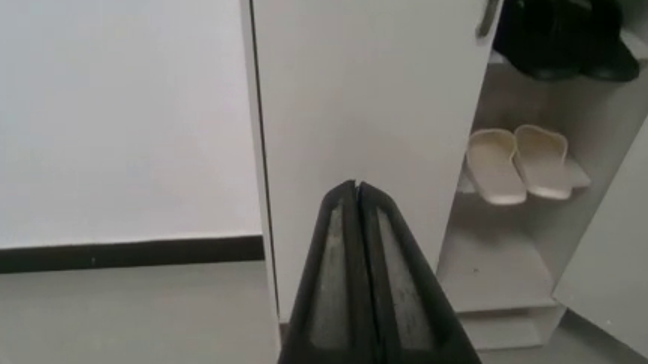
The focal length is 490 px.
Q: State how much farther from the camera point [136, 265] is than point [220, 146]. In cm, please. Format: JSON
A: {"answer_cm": 14.8}
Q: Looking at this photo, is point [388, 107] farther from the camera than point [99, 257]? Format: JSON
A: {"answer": false}
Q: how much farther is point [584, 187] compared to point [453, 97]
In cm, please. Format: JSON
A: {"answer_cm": 19.7}
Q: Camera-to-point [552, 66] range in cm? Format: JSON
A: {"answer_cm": 53.9}
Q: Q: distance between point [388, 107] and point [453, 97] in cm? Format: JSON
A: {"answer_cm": 7.0}
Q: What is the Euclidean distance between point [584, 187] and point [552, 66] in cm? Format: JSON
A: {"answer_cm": 27.0}
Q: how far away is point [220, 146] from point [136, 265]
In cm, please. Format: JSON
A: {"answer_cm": 34.9}
